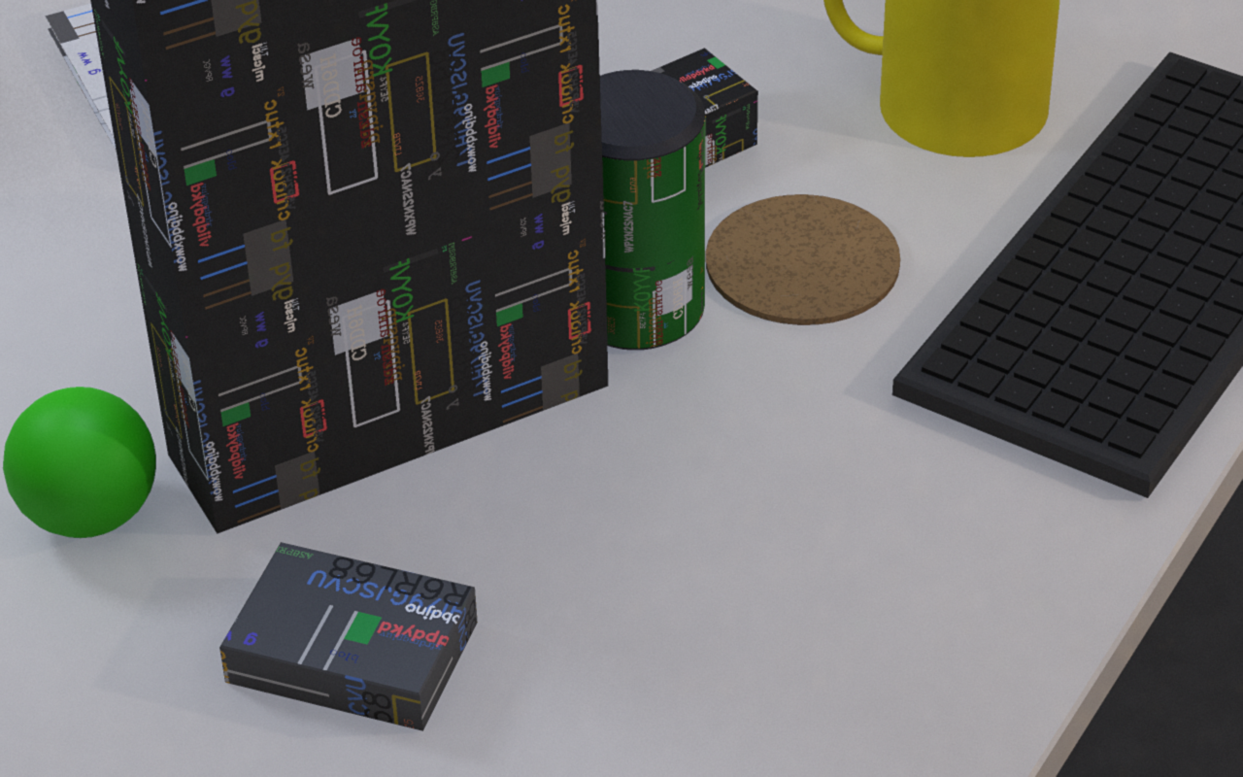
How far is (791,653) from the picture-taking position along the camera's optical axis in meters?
1.231

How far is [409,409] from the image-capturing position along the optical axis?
4.268 ft

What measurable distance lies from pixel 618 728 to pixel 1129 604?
0.231 m

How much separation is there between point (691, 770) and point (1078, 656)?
0.176 m

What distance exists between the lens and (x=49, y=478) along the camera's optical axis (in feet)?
4.086

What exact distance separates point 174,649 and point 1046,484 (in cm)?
39.4

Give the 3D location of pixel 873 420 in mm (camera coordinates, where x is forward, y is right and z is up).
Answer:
(1338, 116, -15)

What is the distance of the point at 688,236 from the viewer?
1.338 meters

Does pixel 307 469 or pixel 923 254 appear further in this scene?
pixel 923 254

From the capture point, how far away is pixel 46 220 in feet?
4.778

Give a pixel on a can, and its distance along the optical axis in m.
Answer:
(653, 208), 1.314 m

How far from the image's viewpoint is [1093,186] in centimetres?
143.4

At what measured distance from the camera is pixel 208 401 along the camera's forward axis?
123.8 centimetres

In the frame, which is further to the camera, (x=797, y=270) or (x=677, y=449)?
(x=797, y=270)

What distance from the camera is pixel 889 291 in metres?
1.403

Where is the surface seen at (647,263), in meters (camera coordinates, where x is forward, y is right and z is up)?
(1.335, 0.012, 0.058)

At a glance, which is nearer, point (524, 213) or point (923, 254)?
point (524, 213)

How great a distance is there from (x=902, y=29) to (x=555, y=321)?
0.266 metres

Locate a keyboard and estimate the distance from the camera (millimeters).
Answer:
[1110,294], 1374 millimeters
